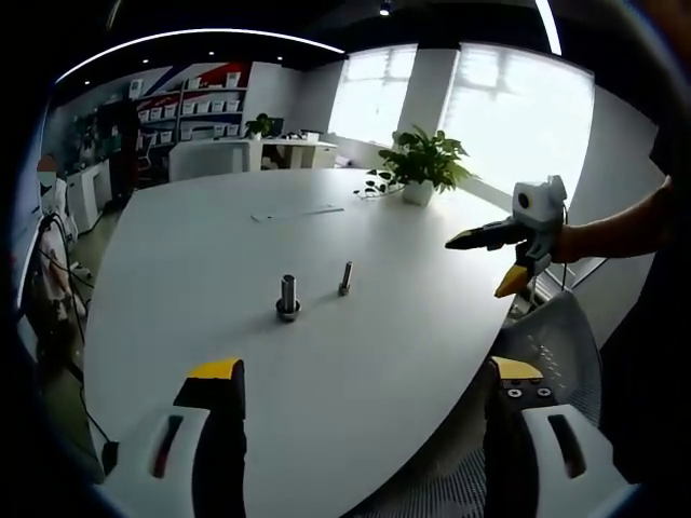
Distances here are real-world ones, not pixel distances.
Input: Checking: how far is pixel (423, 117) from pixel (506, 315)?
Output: 120.5 inches.
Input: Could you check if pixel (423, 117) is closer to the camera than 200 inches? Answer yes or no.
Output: Yes.
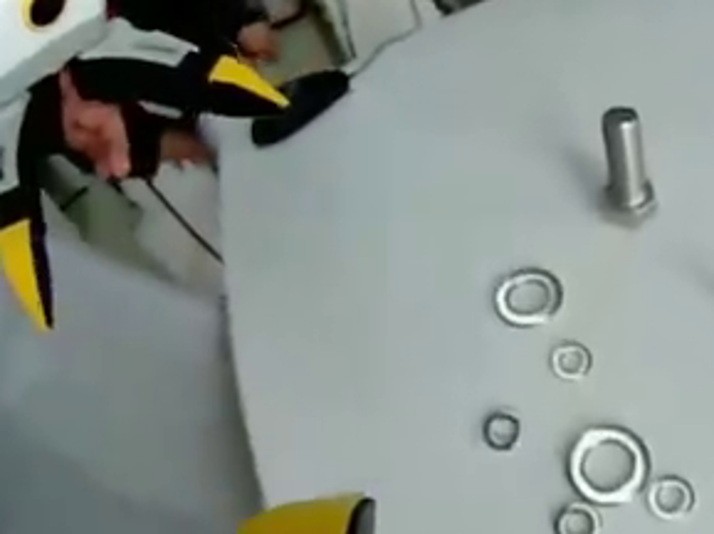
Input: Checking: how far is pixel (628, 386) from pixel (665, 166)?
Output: 5.9 inches.
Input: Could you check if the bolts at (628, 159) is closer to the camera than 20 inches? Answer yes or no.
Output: Yes.
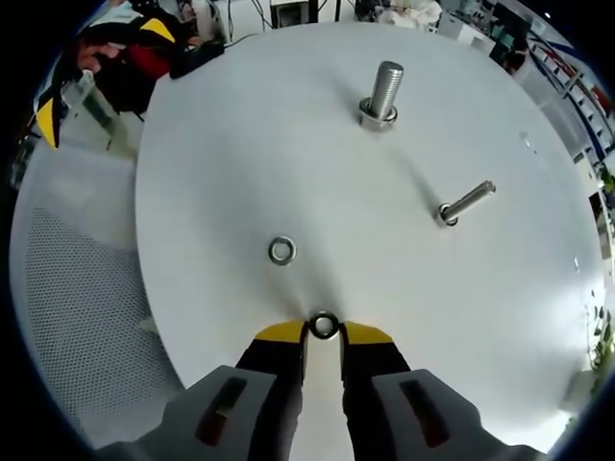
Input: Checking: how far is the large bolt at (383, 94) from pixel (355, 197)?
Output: 3.4 inches.
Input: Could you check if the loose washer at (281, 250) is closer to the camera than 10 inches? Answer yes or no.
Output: Yes.
